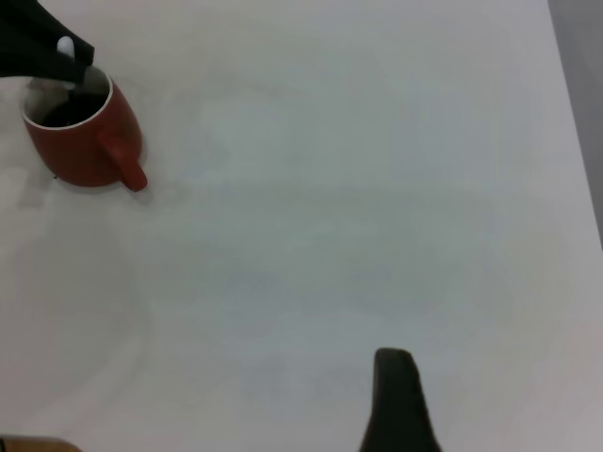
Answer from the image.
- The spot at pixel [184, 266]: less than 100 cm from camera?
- Yes
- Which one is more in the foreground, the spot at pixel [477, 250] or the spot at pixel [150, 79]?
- The spot at pixel [477, 250]
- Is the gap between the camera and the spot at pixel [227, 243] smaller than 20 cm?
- No
